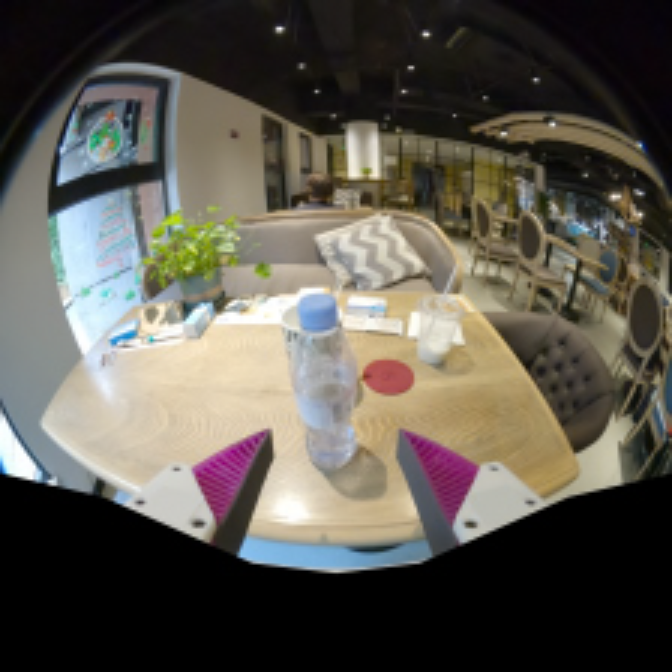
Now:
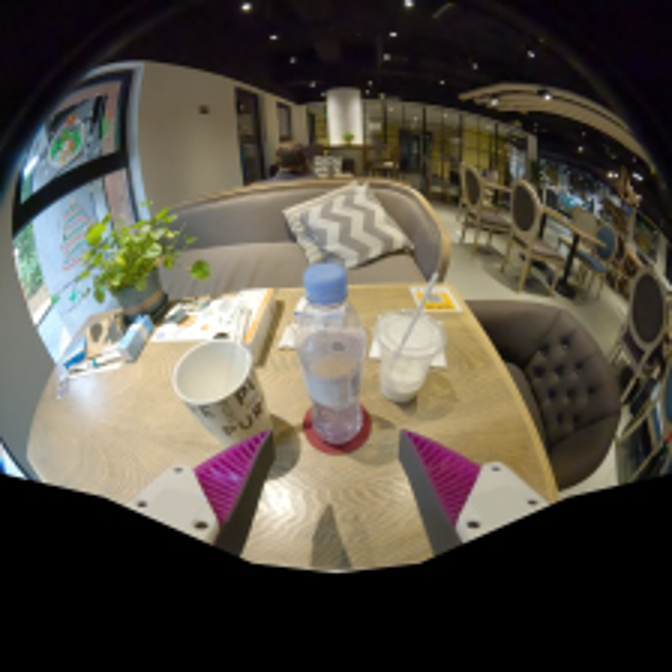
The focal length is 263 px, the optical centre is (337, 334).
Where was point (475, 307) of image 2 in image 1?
[484, 317]
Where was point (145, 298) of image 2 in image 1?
[207, 289]
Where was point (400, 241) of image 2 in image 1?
[419, 267]
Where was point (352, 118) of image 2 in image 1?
[370, 151]
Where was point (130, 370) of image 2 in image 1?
[194, 344]
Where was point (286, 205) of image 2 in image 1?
[317, 231]
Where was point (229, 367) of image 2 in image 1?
hidden
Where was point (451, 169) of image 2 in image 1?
[463, 203]
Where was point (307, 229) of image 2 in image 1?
[337, 253]
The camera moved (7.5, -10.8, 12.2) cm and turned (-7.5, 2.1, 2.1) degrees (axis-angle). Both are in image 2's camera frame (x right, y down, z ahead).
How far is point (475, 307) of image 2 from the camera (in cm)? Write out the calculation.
In image 1: (484, 317)
Lens distortion: too large to triangulate
Depth ≈ 71.4 cm
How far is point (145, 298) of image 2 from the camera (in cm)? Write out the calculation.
In image 1: (207, 289)
Lens distortion: too large to triangulate
Depth ≈ 49.1 cm
